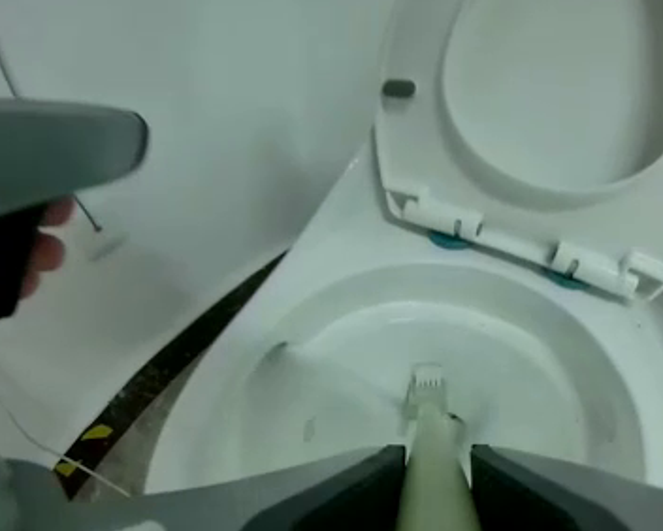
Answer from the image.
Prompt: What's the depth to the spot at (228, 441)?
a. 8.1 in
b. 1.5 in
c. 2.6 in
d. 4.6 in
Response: a

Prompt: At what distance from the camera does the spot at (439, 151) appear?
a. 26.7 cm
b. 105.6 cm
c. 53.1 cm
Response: a

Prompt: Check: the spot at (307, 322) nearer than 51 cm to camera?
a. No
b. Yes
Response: b

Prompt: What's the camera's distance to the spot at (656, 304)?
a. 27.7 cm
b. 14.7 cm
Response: b

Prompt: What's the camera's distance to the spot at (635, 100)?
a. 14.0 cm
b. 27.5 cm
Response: a

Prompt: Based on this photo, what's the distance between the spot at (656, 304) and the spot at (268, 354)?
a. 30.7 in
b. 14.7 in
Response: b

